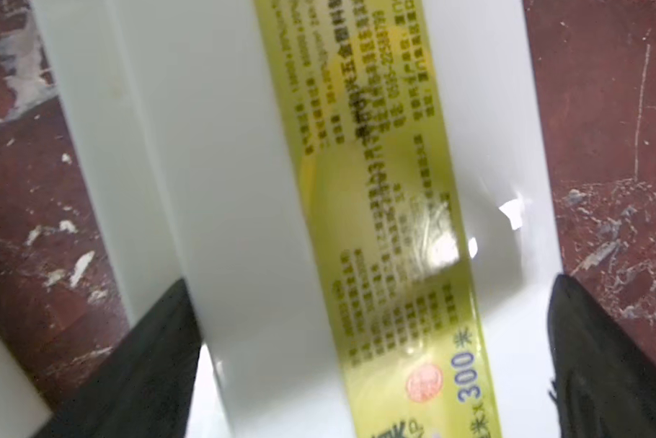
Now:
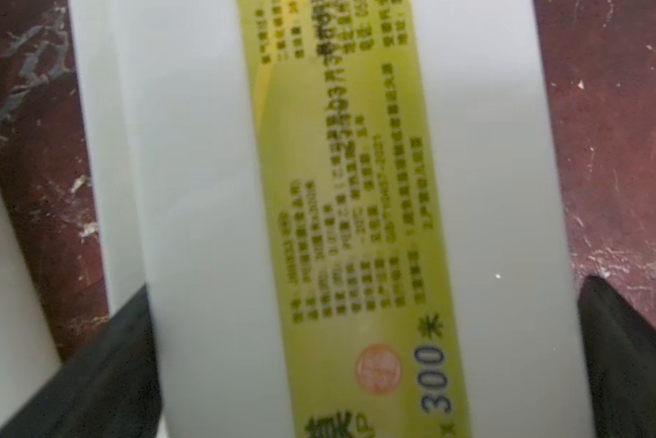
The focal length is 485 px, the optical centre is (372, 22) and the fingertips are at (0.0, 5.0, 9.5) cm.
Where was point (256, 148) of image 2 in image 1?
[306, 229]
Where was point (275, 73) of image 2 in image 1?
[318, 160]
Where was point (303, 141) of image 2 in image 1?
[349, 214]
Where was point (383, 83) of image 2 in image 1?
[415, 152]
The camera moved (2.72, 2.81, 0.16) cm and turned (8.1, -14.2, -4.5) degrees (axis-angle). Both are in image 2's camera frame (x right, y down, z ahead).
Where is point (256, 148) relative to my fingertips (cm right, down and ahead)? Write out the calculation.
Match in image 1: (306, 229)
Lens distortion: small
With the camera's turn undone = (306, 229) rotated by (-8.1, 14.2, 4.5) degrees = (407, 313)
Disparity in y = 313 - 148 = 165 px
Pixels from centre = 313 - 22 = 291 px
Depth = (focal length · move down - pixels from centre · move ahead) / disparity = (485 · 2.81 - 291 · 0.16) / 165 = (1362.85 - 46.56) / 165 = 1316.29 / 165 = 8.0 cm
Right of the camera ≈ -1.9 cm
Down from the camera ≈ 1.9 cm
From the fingertips = (right, down, depth) - fingertips = (-1.9, 1.9, 8.0) - (0.0, 5.0, 9.5) = (-1.9, -3.1, -1.5) cm
Between the fingers? no
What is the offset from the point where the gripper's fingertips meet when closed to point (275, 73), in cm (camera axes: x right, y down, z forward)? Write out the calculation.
Match in image 1: (318, 160)
Lens distortion: small
With the camera's turn undone = (318, 160) rotated by (-8.1, 14.2, 4.5) degrees = (425, 238)
Disparity in y = 238 - 73 = 165 px
Pixels from centre = 238 - 22 = 216 px
Depth = (focal length · move down - pixels from centre · move ahead) / disparity = (485 · 2.81 - 216 · 0.16) / 165 = (1362.85 - 34.56) / 165 = 1328.29 / 165 = 8.1 cm
Right of the camera = (x - centre x) · depth / focal length = (275 - 372) · 8.1 / 485 = -1.6 cm
Down from the camera = (y - centre y) · depth / focal length = (73 - 22) · 8.1 / 485 = 0.9 cm
From the fingertips = (right, down, depth) - fingertips = (-1.6, 0.9, 8.1) - (0.0, 5.0, 9.5) = (-1.6, -4.1, -1.4) cm
Between the fingers? no
